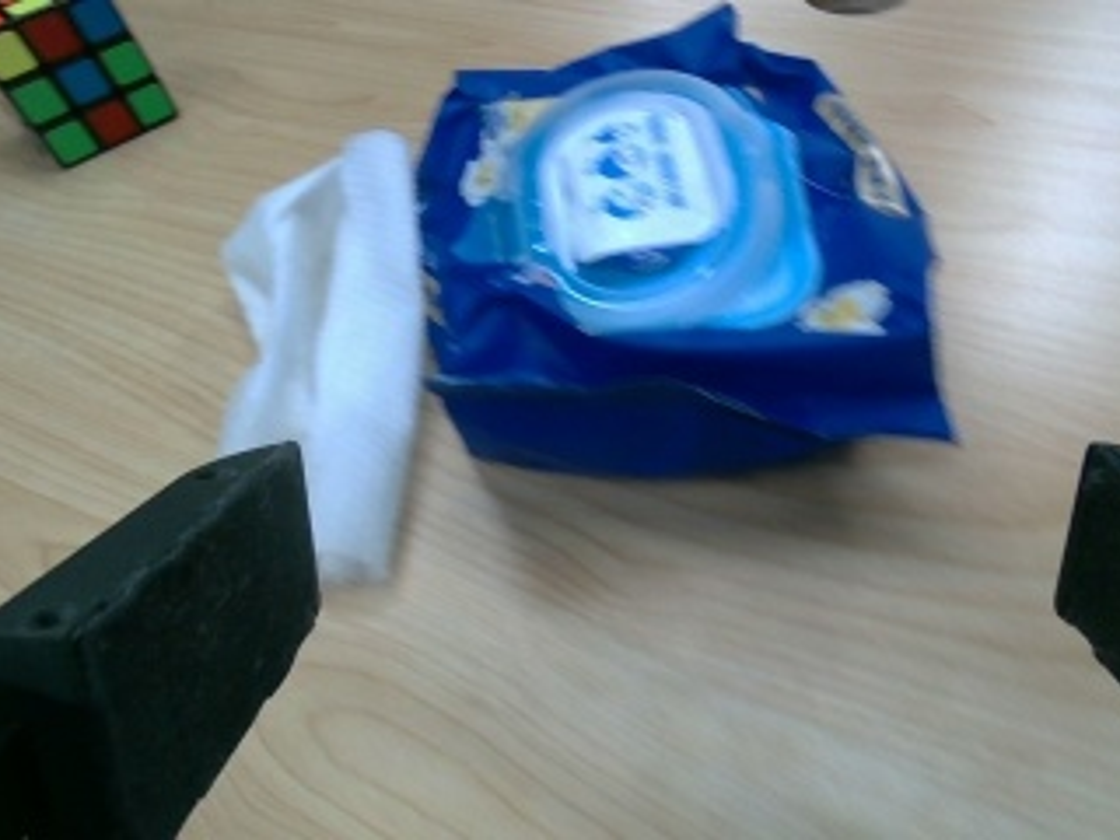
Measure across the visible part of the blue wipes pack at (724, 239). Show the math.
Actual span ≈ 14.0 cm
Endpoints: (427, 269), (922, 220)
Span in the image = √((922 - 427)² + (269 - 220)²) = 497 px
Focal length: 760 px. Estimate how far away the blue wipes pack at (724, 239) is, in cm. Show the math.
Depth = focal length × actual span / span in the image = 760 × 14.0 / 497 = 21.4 cm
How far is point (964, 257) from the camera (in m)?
0.240
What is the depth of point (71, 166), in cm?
32.8
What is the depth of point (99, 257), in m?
0.283
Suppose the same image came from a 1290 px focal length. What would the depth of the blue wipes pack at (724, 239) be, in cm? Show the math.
Depth = focal length × actual span / span in the image = 1290 × 14.0 / 497 = 36.3 cm
